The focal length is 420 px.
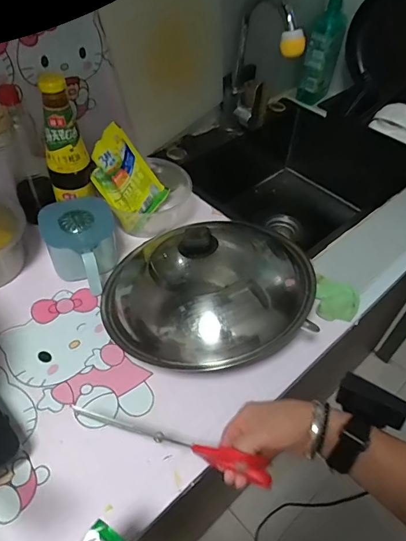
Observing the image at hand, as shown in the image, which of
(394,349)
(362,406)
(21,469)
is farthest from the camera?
(394,349)

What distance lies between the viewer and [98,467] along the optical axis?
1.678ft

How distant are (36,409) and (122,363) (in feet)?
0.405

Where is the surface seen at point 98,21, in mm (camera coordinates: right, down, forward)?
(-169, -403, 684)

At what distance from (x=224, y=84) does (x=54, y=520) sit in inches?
34.27

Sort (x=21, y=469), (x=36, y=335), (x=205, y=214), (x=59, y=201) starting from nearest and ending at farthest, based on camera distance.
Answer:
(x=21, y=469)
(x=36, y=335)
(x=59, y=201)
(x=205, y=214)

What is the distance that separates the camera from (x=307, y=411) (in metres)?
0.437

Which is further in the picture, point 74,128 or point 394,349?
point 394,349

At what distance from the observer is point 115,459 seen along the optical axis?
20.39 inches

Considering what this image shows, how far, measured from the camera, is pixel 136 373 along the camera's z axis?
1.942ft

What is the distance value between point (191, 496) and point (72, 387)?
51.7 centimetres

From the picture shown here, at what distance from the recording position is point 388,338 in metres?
1.469

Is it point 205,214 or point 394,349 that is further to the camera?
point 394,349

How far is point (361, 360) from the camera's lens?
5.225 feet

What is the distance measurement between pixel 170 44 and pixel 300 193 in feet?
1.814

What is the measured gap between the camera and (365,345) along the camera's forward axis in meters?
1.549

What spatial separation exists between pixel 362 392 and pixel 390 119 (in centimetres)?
70.6

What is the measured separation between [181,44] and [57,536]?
0.830 meters

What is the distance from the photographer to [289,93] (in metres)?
1.130

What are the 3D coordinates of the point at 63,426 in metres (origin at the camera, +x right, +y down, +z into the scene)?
(-0.177, 0.198, 0.538)

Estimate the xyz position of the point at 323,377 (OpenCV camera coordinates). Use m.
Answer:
(0.486, 0.429, 1.711)

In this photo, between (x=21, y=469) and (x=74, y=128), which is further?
(x=74, y=128)

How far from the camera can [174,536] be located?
933 mm
